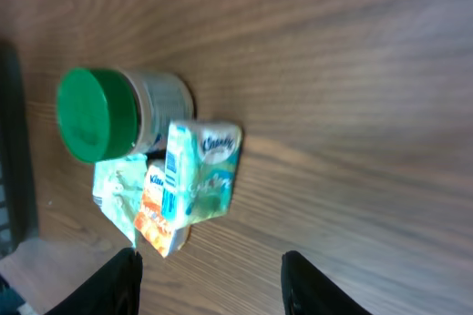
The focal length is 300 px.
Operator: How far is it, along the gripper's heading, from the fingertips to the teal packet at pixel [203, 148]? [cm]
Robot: 10.8 centimetres
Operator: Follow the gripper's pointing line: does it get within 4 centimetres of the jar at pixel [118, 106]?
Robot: No
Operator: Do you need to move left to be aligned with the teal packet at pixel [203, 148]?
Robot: Yes
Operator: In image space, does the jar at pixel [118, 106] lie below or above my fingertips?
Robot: Above
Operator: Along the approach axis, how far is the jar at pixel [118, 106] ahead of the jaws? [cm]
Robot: 11.0 centimetres
